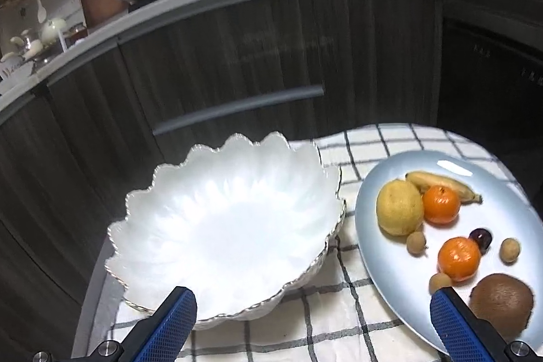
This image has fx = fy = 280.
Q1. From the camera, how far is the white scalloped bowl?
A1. Roughly 35.7 cm from the viewpoint.

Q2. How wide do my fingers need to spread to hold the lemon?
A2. I'd estimate 5.1 cm.

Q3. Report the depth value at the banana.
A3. Its depth is about 34.7 cm.

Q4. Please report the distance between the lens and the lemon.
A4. About 28.5 cm from the camera.

